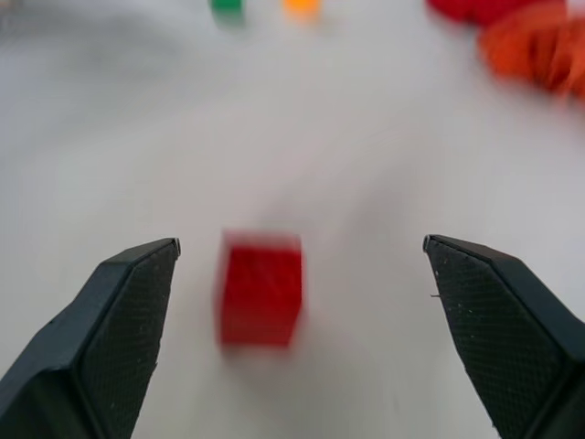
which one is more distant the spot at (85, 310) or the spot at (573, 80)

The spot at (573, 80)

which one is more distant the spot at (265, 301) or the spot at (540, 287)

The spot at (265, 301)

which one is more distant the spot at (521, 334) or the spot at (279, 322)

The spot at (279, 322)

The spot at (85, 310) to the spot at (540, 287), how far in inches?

Approx. 3.3 inches

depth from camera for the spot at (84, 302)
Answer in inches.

Approx. 2.5 inches

